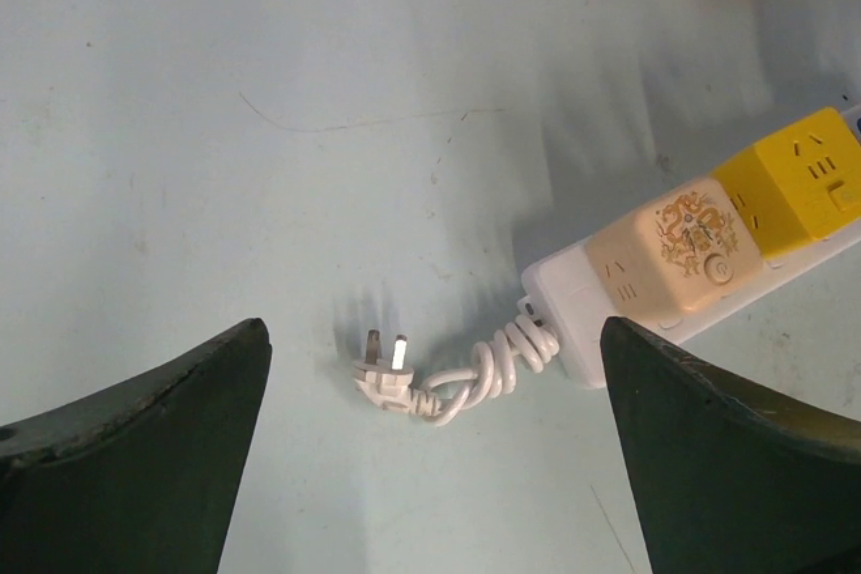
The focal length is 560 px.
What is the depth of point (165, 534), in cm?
9.2
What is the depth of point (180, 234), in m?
0.323
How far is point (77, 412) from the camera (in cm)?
8.5
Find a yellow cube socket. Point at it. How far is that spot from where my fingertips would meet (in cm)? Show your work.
Where the fingertips would meet: pixel (435, 328), depth ≈ 14.9 cm
Yellow cube socket: pixel (804, 182), depth ≈ 28.7 cm
Ahead = object depth - fingertip depth = 28.7 - 14.9 = 13.8 cm
Right of the fingertips ≈ 18.8 cm
Down from the fingertips ≈ -5.9 cm
Distance = √(ahead² + right² + down²) = √(13.8² + 18.8² + (-5.9)²) = 24.1 cm
